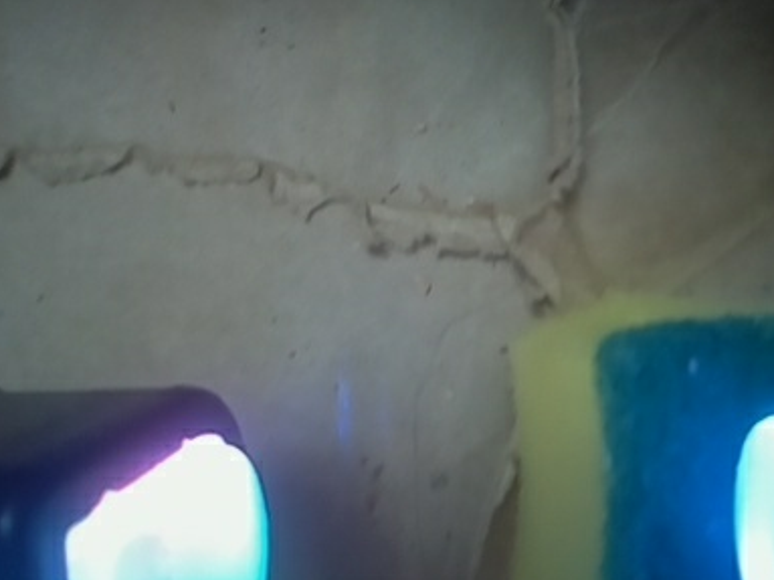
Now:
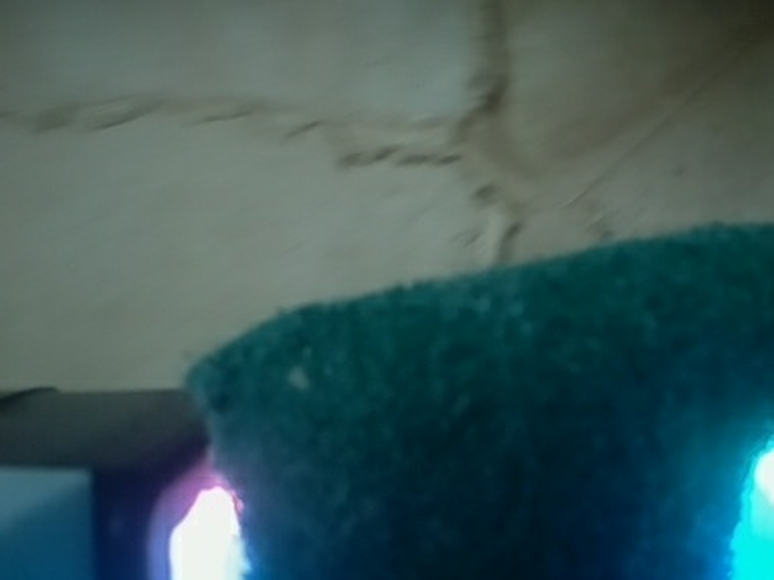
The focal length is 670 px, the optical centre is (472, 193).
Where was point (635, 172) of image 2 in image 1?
[720, 287]
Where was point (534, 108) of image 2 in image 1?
[609, 202]
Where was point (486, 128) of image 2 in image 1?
[553, 226]
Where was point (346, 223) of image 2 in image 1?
[369, 322]
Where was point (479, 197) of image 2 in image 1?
[533, 307]
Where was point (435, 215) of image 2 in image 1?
[478, 320]
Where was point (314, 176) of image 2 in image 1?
[333, 262]
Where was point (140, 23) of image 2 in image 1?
[131, 55]
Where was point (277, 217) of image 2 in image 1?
[284, 309]
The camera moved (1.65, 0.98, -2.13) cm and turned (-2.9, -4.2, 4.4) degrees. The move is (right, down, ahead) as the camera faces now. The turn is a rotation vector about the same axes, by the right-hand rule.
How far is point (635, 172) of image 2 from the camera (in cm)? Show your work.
In image 1: (720, 287)
Lens distortion: small
With the camera's turn undone = (720, 287) rotated by (2.9, 4.2, -4.4) degrees = (781, 233)
Parallax in x = 781 - 635 = 146 px
Pixels from centre = 781 - 472 = 309 px
Depth = (focal length * move right - pixels from centre * move ahead) / parallax = (670 * 1.65 - 309 * (-2.13)) / 146 = (1105.5 - (-658.17)) / 146 = 1763.67 / 146 = 12.1 cm
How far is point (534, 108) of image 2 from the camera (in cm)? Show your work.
In image 1: (609, 202)
Lens distortion: small
With the camera's turn undone = (609, 202) rotated by (2.9, 4.2, -4.4) degrees = (660, 155)
Parallax in x = 660 - 534 = 126 px
Pixels from centre = 660 - 472 = 188 px
Depth = (focal length * move right - pixels from centre * move ahead) / parallax = (670 * 1.65 - 188 * (-2.13)) / 126 = (1105.5 - (-400.44)) / 126 = 1505.94 / 126 = 12.0 cm
